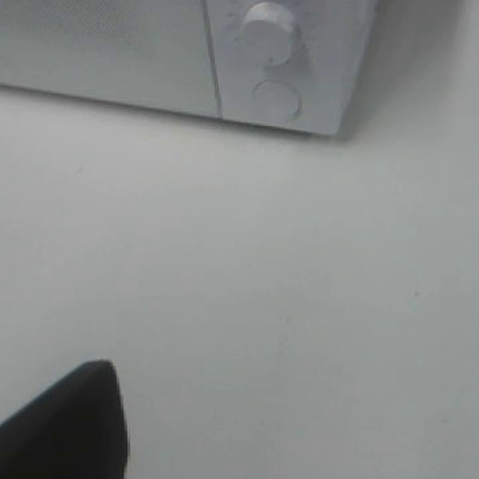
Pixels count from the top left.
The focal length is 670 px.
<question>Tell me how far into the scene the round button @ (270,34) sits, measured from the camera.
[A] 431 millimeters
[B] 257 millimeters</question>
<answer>A</answer>
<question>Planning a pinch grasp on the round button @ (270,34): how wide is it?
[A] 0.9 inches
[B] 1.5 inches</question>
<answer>B</answer>
